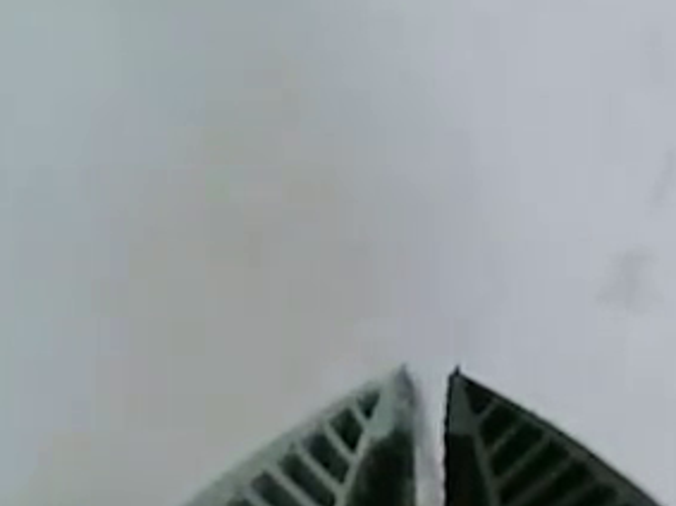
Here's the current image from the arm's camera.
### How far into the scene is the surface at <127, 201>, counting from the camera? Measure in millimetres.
Approximately 261 millimetres.

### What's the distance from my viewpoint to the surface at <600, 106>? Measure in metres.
Maybe 0.229 metres.

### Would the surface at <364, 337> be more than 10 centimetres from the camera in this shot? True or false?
true

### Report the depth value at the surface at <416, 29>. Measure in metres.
Depth: 0.248 metres.

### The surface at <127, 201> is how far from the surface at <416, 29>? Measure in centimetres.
Approximately 7.9 centimetres.

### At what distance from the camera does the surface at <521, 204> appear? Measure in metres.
About 0.229 metres from the camera.

